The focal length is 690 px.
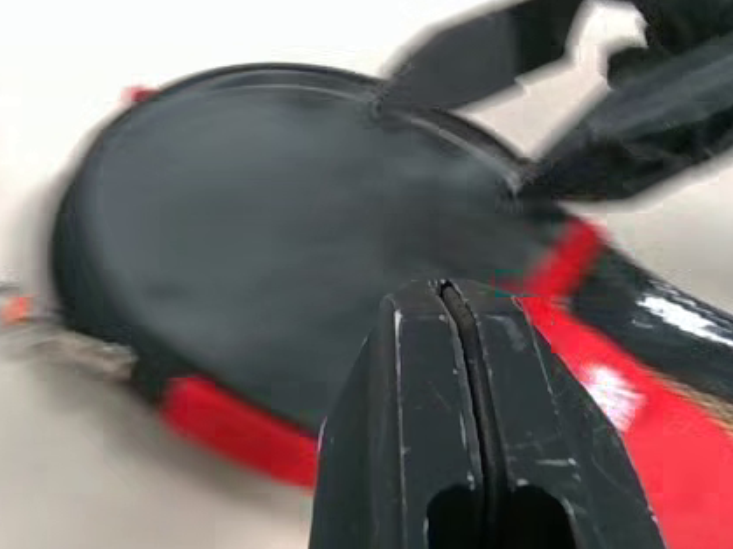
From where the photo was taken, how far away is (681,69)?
16.2 cm

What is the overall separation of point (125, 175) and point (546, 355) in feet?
0.555

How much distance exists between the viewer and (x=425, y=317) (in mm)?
76

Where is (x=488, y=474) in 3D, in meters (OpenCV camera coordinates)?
(0.011, 0.018, 0.062)

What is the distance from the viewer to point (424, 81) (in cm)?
19.1

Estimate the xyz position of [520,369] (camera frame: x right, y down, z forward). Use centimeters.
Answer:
(1.6, 1.0, 7.1)

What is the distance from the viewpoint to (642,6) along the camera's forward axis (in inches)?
7.54

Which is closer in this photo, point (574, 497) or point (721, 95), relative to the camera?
point (574, 497)

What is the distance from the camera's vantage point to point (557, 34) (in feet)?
0.646

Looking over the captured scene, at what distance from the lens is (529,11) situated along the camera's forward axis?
0.191 m

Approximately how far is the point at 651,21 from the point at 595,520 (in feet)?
0.580

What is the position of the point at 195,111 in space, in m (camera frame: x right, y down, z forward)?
(-0.059, -0.057, 0.240)

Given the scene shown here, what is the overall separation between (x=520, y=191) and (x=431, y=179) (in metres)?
0.074

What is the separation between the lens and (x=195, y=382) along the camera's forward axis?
165mm

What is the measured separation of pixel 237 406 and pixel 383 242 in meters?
0.079

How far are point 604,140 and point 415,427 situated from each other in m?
0.114

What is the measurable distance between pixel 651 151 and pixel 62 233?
0.531 feet

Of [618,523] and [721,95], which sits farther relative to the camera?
[721,95]

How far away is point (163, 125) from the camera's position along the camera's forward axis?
23.0 centimetres

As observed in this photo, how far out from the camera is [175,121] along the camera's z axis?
0.764 ft
